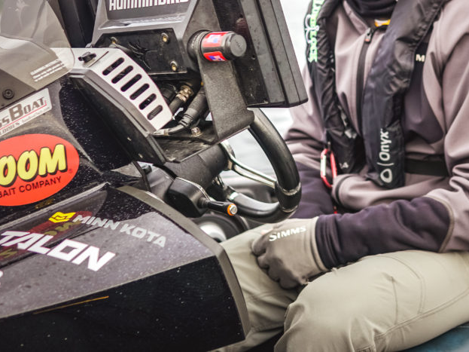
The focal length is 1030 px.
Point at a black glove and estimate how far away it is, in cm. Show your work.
Pixel: (289, 252)
Edges: (275, 224), (305, 283)
Size in the image = √((305 - 275)² + (283 - 224)²) = 66 px
Real size ≈ 11.5 cm
Distance from the camera = focal length × real size / size in the image = 1030 × 11.5 / 66 = 179.5 cm
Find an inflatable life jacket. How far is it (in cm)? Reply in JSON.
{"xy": [392, 51], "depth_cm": 186.1}
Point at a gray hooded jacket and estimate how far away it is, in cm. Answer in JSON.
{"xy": [440, 123], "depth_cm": 187.3}
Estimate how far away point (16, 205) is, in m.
1.399
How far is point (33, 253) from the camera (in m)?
1.360
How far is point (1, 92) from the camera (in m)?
1.394
